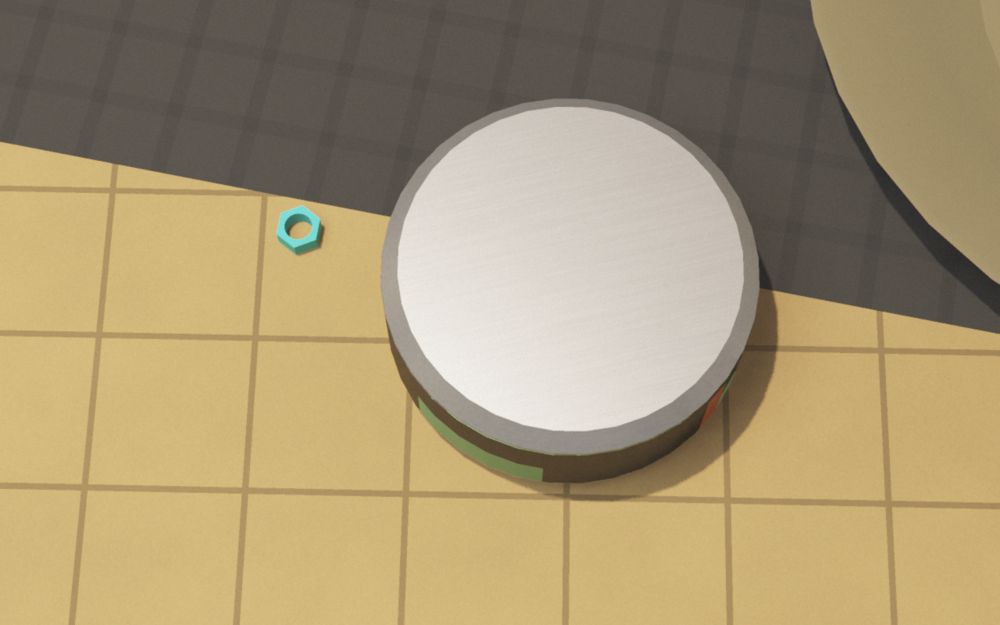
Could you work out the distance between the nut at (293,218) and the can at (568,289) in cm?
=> About 7.9 cm.
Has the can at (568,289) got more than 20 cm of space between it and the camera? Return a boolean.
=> True
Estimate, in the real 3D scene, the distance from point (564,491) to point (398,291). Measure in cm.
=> About 6.3 cm.
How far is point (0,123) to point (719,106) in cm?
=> About 17.9 cm.
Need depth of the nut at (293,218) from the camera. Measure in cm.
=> About 45.8 cm.
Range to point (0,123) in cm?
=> About 46.9 cm.
